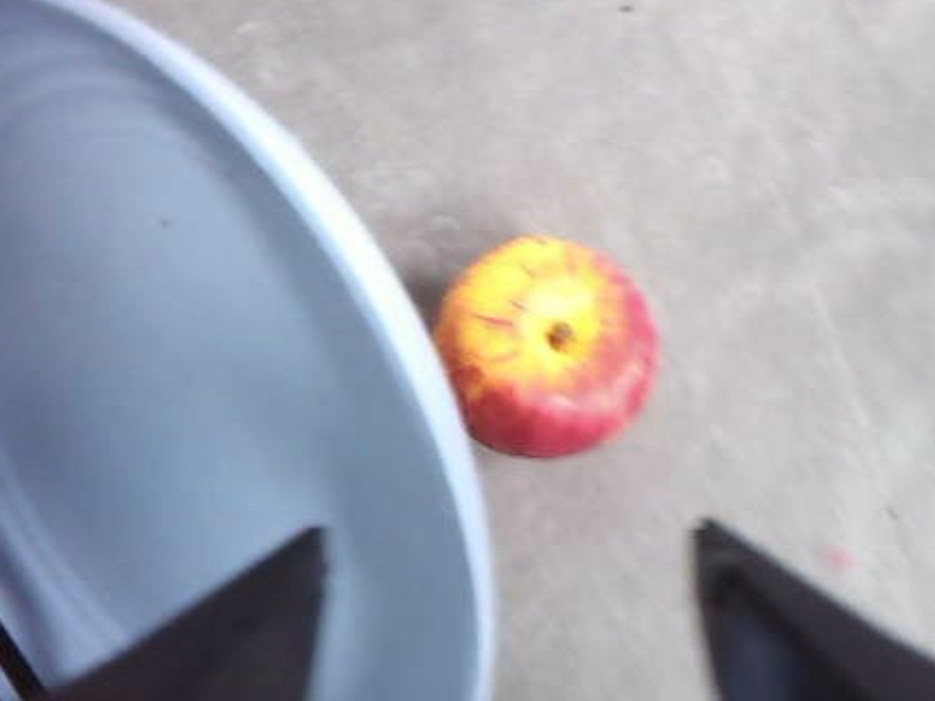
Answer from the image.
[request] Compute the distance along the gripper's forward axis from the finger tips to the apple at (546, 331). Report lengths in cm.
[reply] 20.4 centimeters.
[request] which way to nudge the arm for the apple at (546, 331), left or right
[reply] Right!
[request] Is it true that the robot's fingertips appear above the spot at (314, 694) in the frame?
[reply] Yes.
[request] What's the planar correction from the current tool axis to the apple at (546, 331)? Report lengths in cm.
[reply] Right 1.1 centimeters, then down 3.7 centimeters.
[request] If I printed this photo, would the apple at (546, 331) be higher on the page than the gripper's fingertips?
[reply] Yes.
